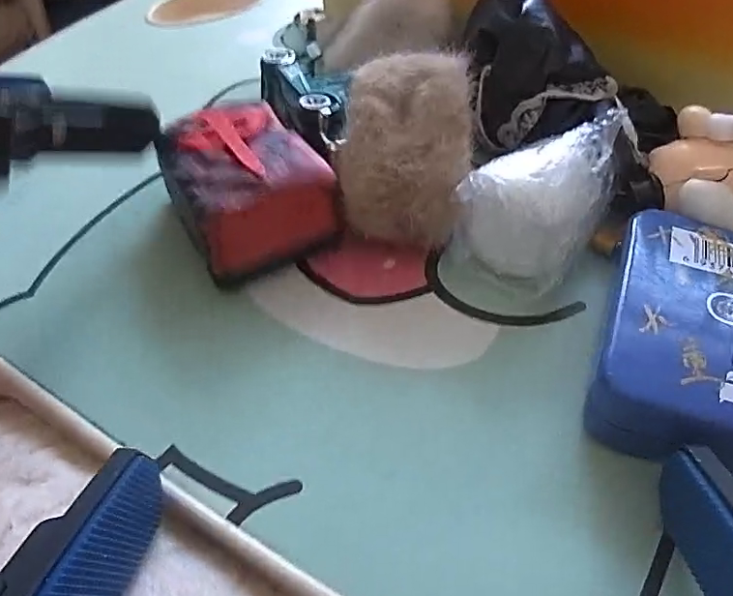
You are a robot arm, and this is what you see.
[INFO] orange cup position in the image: not in frame
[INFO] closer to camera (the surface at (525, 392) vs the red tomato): not in this picture
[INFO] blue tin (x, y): (731, 330)
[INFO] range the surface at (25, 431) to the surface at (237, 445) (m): 0.051
